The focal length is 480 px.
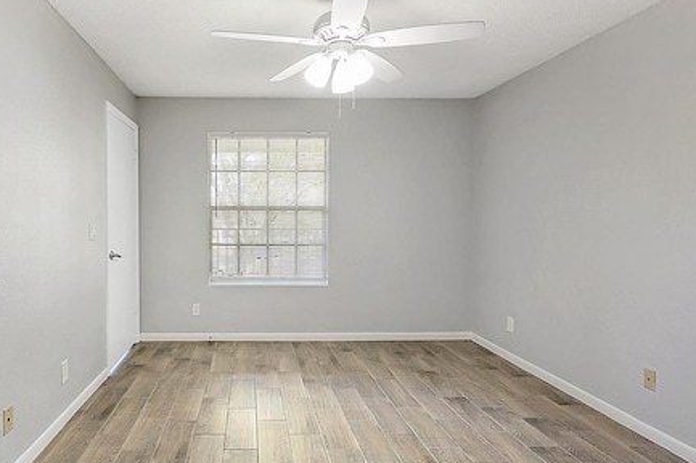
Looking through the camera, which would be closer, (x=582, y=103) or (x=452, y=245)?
(x=582, y=103)

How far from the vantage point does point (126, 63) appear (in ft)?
11.2

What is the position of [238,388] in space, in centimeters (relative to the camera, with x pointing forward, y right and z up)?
(330, -79, -112)

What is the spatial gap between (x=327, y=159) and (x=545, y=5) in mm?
2391

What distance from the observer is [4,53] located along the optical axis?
6.40ft

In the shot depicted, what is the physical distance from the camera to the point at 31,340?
2168 millimetres

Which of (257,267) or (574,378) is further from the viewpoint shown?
(257,267)

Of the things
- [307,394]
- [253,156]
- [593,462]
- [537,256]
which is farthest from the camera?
[253,156]

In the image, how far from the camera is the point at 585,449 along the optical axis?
8.66 ft

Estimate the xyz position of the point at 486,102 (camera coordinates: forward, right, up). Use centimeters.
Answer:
(474, 127, 121)

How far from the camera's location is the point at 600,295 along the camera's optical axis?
10.6 ft

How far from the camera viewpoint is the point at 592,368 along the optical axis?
129 inches

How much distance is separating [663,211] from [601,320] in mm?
801

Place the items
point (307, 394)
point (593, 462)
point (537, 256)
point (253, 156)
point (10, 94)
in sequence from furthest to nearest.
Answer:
point (253, 156), point (537, 256), point (307, 394), point (593, 462), point (10, 94)

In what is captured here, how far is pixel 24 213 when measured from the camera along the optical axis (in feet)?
6.94

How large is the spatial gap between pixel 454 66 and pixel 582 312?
2021 millimetres

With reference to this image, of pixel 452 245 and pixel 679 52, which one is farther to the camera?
pixel 452 245

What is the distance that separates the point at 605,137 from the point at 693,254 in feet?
3.10

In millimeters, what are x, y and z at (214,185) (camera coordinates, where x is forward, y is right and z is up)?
(4573, -1328, 447)

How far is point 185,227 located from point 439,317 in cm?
269

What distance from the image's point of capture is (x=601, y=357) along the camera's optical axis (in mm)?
3204

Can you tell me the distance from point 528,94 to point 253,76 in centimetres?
222

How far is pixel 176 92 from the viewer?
4.23m
